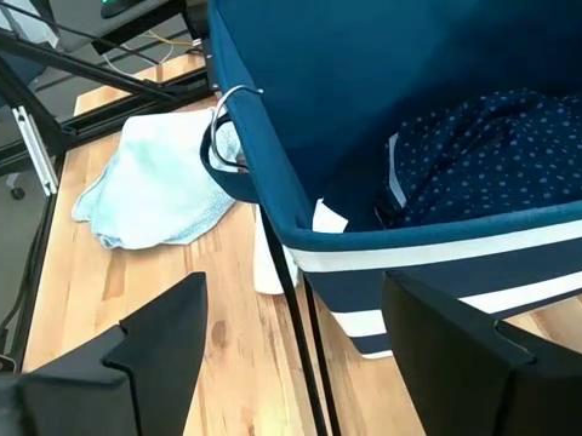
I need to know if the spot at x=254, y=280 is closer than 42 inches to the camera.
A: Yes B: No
A
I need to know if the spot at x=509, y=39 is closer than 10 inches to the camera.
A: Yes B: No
B
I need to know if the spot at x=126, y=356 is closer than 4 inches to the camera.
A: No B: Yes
B
